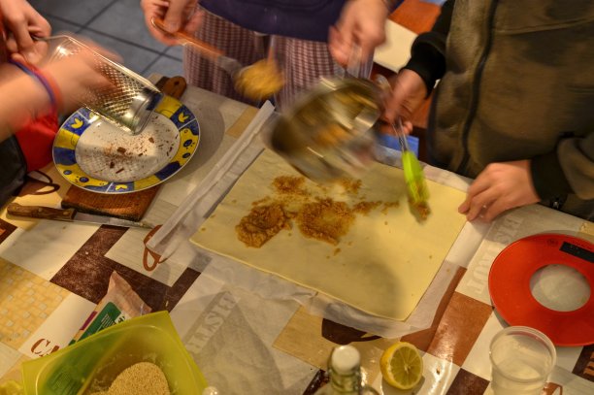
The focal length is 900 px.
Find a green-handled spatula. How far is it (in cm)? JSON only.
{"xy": [412, 175], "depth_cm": 144.0}
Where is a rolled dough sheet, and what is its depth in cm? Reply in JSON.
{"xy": [360, 255], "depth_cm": 141.2}
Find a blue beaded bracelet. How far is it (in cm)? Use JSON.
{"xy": [40, 80], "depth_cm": 136.8}
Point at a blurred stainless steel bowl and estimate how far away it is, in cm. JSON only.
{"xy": [330, 129], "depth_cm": 131.2}
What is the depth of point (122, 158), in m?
1.558
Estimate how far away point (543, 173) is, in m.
1.381
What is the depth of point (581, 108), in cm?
132.9
